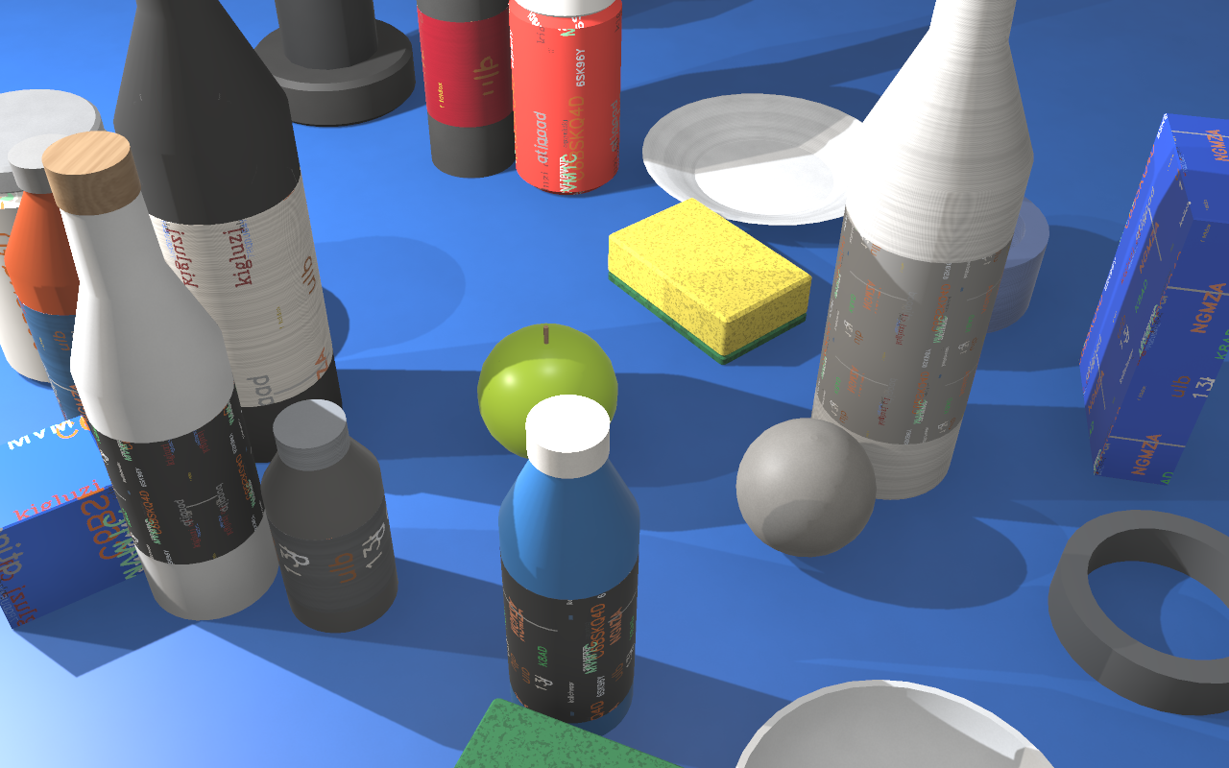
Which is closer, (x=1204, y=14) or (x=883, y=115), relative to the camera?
(x=883, y=115)

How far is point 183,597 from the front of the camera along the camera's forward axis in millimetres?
564

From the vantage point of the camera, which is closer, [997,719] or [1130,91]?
[997,719]

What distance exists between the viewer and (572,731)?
49.7 cm

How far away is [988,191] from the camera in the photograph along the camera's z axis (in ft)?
1.691

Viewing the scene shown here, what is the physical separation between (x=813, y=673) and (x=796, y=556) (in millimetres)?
61

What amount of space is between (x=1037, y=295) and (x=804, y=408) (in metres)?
0.189

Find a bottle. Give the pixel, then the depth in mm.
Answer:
(328, 520), 521 mm

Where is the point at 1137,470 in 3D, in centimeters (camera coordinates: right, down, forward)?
(27.2, 4.5, 64.4)

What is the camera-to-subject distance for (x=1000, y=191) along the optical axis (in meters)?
0.518

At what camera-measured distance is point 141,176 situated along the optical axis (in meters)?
0.542

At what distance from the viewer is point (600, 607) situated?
472mm

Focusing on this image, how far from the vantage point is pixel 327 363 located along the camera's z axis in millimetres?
647

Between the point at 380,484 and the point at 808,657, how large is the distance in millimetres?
208

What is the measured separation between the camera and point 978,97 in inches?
19.75

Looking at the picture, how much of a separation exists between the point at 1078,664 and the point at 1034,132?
48.3cm

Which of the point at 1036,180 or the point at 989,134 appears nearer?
the point at 989,134

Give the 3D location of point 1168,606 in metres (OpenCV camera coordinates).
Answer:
(0.263, 0.106, 0.588)
